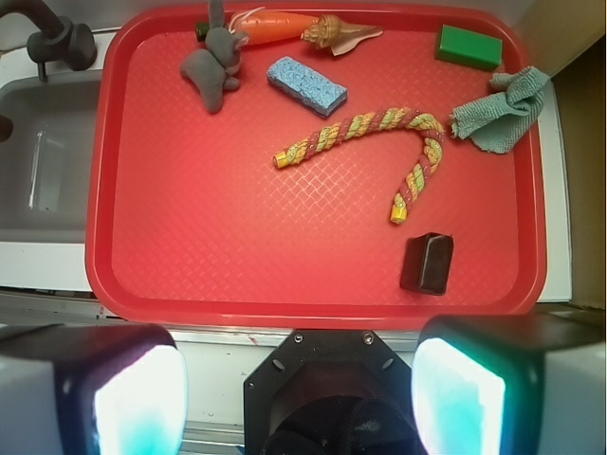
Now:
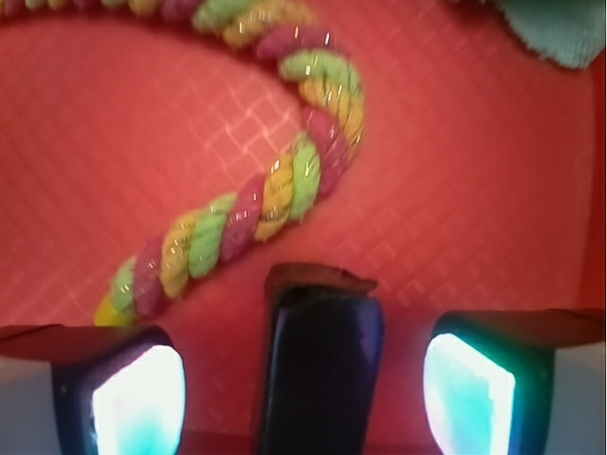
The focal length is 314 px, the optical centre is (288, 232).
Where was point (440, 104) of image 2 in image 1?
[451, 175]
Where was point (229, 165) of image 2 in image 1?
[380, 202]
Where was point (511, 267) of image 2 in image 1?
[487, 230]
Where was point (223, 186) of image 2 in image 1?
[379, 209]
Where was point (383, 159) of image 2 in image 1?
[433, 196]
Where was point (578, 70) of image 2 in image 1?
[506, 153]
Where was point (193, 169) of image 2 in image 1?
[369, 204]
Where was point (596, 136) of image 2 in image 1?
[516, 177]
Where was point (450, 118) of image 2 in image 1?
[455, 179]
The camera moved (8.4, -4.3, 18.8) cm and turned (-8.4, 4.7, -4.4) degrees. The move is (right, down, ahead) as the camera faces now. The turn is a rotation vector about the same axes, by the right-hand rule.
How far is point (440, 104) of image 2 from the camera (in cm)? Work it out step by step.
Match in image 1: (451, 175)
Lens distortion: small
Without the rotation = (451, 175) rotated by (8.4, -4.7, 4.4) degrees = (430, 141)
Parallax in y = 141 - 104 = 37 px
Pixels from centre = 141 - 232 = -91 px
Depth = (focal length * move down - pixels from centre * move ahead) / parallax = (314 * (-4.3) - (-91) * 18.8) / 37 = (-1350.2 - (-1710.8)) / 37 = 360.6 / 37 = 9.7 cm
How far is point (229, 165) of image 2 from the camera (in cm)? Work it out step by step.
Match in image 1: (380, 202)
Lens distortion: small
Without the rotation = (380, 202) rotated by (8.4, -4.7, 4.4) degrees = (358, 162)
Parallax in x = 358 - 229 = 129 px
Pixels from centre = 358 - 288 = 70 px
Depth = (focal length * move right - pixels from centre * move ahead) / parallax = (314 * 8.4 - 70 * 18.8) / 129 = (2637.6 - 1316) / 129 = 1321.6 / 129 = 10.2 cm
